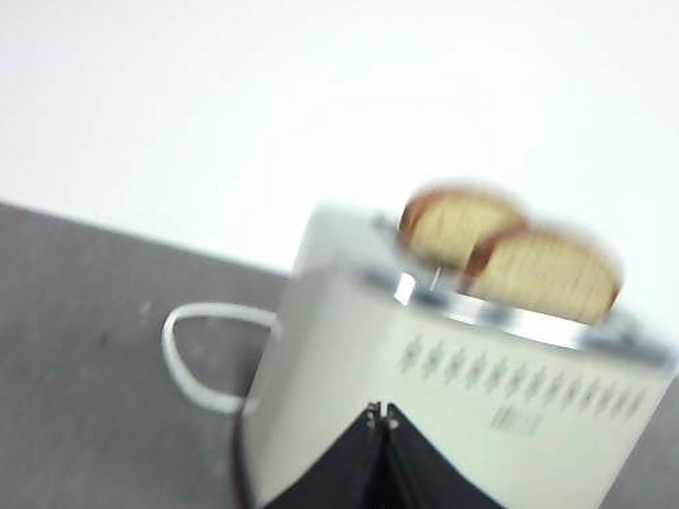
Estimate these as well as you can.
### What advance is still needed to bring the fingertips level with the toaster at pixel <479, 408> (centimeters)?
19.2

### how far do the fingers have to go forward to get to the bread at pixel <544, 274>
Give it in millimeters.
235

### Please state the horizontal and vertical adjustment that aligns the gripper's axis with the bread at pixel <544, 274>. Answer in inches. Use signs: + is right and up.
(+3.9, -1.7)

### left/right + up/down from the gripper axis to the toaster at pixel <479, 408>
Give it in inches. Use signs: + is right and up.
(+2.2, -4.3)

